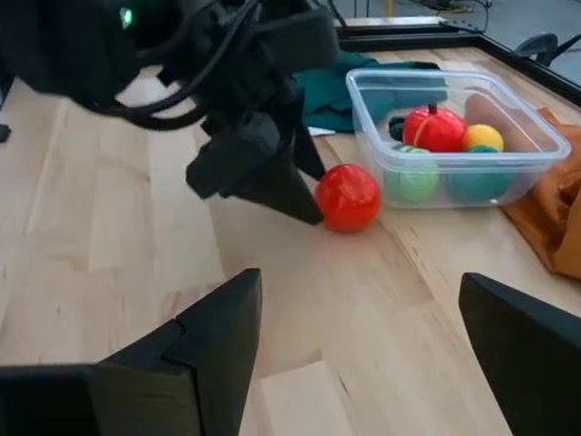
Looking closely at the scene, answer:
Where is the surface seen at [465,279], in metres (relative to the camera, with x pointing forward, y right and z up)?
(0.105, 0.048, -0.017)

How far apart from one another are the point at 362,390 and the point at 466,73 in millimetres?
349

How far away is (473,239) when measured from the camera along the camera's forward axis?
1.057ft

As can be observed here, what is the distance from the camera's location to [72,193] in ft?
1.170

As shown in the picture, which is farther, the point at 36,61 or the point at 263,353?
the point at 263,353

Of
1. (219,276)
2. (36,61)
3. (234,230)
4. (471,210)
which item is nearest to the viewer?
(36,61)

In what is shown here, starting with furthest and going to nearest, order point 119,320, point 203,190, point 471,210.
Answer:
point 471,210
point 119,320
point 203,190

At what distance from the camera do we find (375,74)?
0.407 meters

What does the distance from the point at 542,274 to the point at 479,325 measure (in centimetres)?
25.1

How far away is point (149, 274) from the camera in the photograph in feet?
0.953

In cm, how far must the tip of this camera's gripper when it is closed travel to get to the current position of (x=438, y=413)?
15.7

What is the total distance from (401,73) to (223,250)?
0.263 m

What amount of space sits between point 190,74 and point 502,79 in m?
0.532

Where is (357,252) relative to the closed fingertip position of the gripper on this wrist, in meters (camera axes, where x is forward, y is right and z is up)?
(0.202, 0.034, -0.008)

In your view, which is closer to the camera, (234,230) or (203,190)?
(203,190)

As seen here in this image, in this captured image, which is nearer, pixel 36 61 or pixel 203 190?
pixel 36 61

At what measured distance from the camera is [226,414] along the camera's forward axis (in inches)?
3.10

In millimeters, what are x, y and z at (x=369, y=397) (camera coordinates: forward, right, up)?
(224, 46, -104)

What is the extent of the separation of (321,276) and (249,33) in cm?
17.1

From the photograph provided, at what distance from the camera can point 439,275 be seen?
0.962 feet

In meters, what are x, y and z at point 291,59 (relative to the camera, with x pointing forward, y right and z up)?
(0.261, 0.001, 0.104)

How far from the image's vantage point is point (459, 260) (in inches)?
11.98

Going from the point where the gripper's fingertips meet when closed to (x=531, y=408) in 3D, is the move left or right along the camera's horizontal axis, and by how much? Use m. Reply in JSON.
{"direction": "right", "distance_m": 0.030}

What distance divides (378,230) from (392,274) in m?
0.047

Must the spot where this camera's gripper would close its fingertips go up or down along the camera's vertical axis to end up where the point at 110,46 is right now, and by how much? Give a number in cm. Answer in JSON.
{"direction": "up", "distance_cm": 9.7}

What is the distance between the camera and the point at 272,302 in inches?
10.78

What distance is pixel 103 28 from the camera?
0.591 feet
